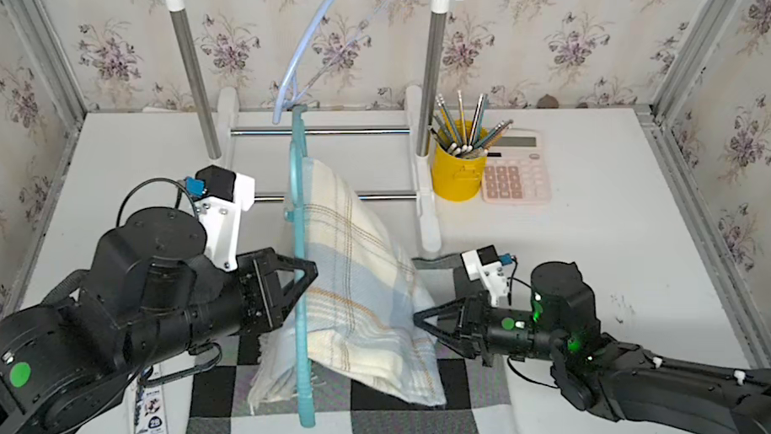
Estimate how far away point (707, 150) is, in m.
1.165
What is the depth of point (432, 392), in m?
0.722
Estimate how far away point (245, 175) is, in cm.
55.5
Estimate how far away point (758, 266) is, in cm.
102.9
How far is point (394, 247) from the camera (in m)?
0.817
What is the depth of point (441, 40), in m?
0.897
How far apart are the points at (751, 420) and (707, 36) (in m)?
0.867
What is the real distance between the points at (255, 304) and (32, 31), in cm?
82.5
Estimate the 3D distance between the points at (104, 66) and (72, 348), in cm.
89.1
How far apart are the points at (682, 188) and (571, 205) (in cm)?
23.1
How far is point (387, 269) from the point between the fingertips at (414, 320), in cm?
9.4
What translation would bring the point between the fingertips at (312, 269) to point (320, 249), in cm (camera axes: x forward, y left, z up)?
9.4, -0.4, 0.7
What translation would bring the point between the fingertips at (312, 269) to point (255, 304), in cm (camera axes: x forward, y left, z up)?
-9.7, 4.0, -1.3
